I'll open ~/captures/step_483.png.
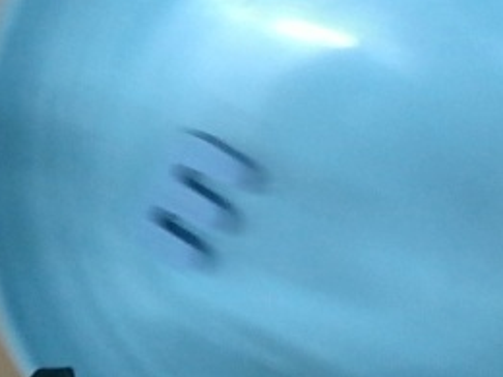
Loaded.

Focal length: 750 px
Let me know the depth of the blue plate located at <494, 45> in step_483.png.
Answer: 19.0 centimetres
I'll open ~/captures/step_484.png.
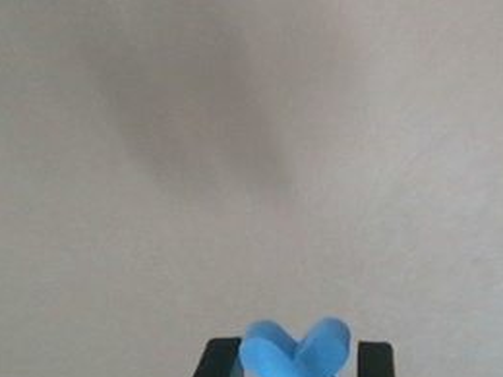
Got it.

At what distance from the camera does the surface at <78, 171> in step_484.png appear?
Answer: 24.1 centimetres
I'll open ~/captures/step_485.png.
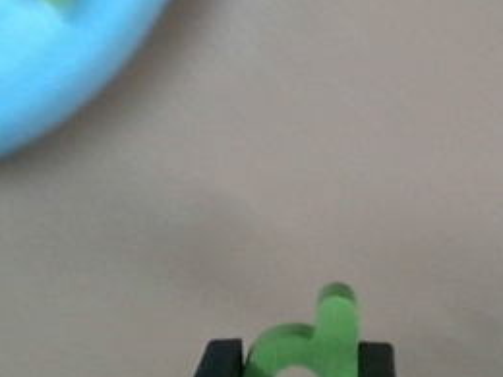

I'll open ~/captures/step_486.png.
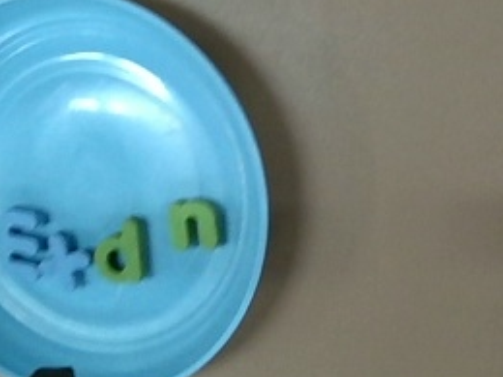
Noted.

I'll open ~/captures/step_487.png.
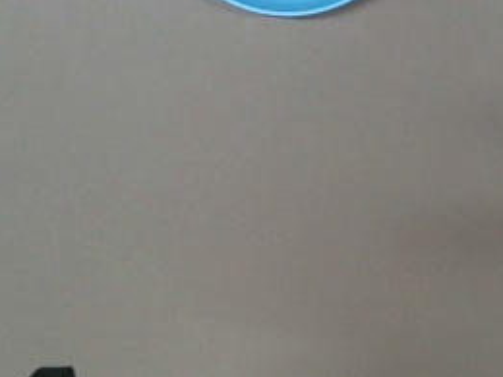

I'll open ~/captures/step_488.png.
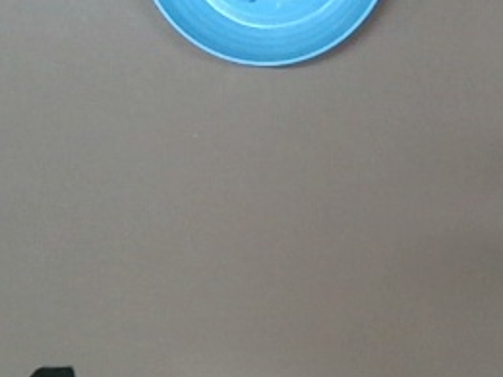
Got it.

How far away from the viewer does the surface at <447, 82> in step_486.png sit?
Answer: 32.1 centimetres
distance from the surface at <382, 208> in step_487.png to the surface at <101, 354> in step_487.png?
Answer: 26.7 centimetres
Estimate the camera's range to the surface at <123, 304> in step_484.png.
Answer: 25.3 centimetres
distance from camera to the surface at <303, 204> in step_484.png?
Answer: 24.0 centimetres
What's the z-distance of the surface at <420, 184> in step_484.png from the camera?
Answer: 23.6 centimetres
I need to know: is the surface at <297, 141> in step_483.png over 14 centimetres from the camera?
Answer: Yes
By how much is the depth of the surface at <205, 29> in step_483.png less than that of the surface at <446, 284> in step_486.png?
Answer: 13.8 centimetres
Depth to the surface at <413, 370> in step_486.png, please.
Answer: 35.3 centimetres
